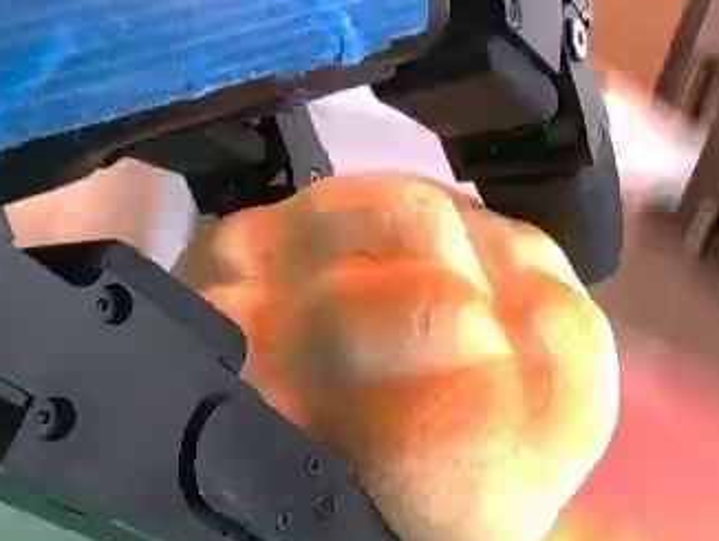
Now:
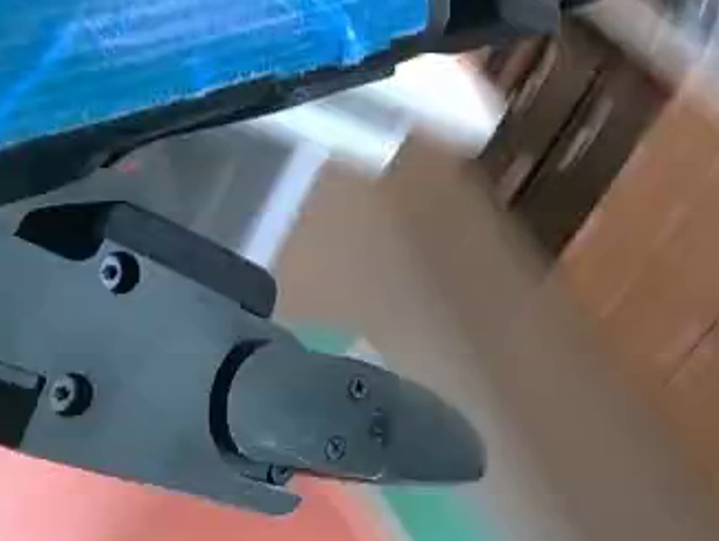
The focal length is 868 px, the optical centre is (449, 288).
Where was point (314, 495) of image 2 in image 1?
[661, 450]
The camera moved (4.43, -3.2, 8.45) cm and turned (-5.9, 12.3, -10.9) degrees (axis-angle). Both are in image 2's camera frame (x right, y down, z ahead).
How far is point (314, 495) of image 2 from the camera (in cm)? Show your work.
In image 1: (661, 450)
Lens distortion: small
Without the rotation = (661, 450) rotated by (5.9, -12.3, 10.9) degrees = (445, 374)
Parallax in x = 445 - 314 = 131 px
Pixels from centre = 445 - 449 = -4 px
Depth = (focal length * move right - pixels from centre * move ahead) / parallax = (868 * 4.43 - (-4) * 8.45) / 131 = (3845.24 - (-33.8)) / 131 = 3879.04 / 131 = 29.6 cm
